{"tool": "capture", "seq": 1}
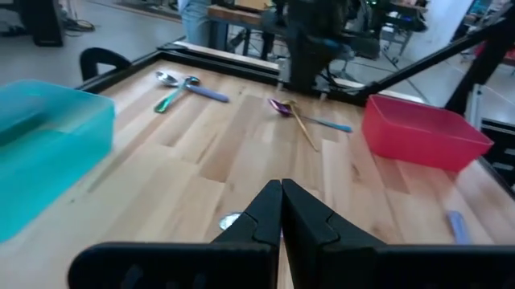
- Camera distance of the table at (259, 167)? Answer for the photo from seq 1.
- 37.4 cm
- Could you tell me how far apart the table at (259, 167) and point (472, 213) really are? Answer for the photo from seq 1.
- 31.6 cm
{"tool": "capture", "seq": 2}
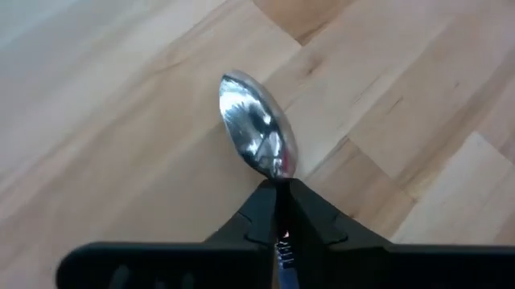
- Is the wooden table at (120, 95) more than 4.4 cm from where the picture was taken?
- yes
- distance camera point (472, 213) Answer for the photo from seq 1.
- 37.3 cm
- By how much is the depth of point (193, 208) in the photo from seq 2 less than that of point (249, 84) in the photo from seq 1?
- 52.8 cm
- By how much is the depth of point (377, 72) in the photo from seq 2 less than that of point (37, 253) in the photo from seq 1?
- 11.1 cm
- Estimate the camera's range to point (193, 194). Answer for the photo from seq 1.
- 30.9 cm
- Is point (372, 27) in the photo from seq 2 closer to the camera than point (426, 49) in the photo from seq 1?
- yes
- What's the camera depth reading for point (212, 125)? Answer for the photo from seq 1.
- 44.3 cm
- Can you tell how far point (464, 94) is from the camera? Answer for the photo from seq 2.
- 11.1 cm
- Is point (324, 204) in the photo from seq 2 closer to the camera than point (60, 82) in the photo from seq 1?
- yes
